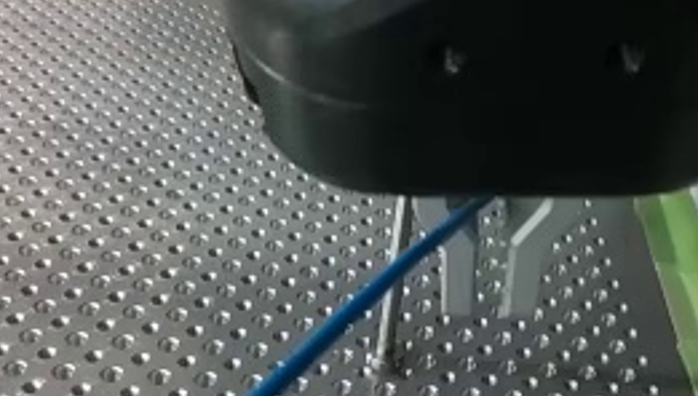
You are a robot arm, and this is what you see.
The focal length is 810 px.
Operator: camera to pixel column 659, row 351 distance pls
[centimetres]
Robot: The depth is 40 cm.
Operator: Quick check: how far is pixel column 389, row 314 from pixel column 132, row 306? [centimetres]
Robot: roughly 13 cm
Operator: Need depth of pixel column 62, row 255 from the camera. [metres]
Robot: Pixel column 62, row 255 sits about 0.43 m away.
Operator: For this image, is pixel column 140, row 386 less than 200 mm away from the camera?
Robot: No
